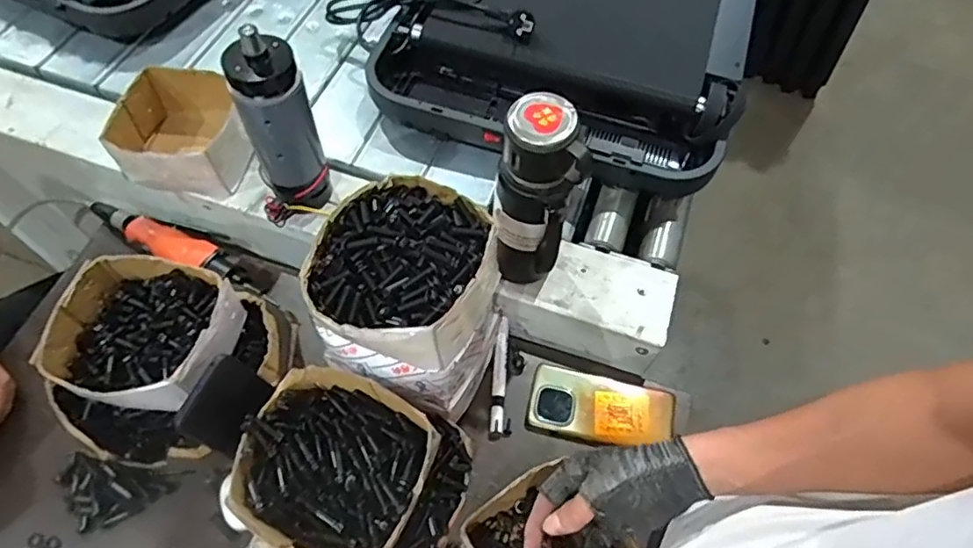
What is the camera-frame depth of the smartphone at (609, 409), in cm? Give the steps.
Opposite edges: (530, 394), (673, 427)
Real size parallel to the image plane ≈ 17.0 cm
Size in the image = √((673 − 530)² + (427 − 394)²) = 147 px
Focal length ≈ 590 px
Distance from the camera = focal length × real size ÷ size in the image = 590 × 17.0 ÷ 147 = 68.2 cm
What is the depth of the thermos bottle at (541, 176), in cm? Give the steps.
Opposite edges: (554, 92), (528, 283)
Real size parallel to the image plane ≈ 19.4 cm
Size in the image = √((554 − 528)² + (283 − 92)²) = 193 px
Distance from the camera = focal length × real size ÷ size in the image = 590 × 19.4 ÷ 193 = 59.3 cm
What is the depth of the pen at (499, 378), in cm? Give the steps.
Opposite edges: (501, 317), (501, 438)
Real size parallel to the image plane ≈ 14.4 cm
Size in the image = 438 − 317 = 121 px
Distance from the camera = focal length × real size ÷ size in the image = 590 × 14.4 ÷ 121 = 70.2 cm
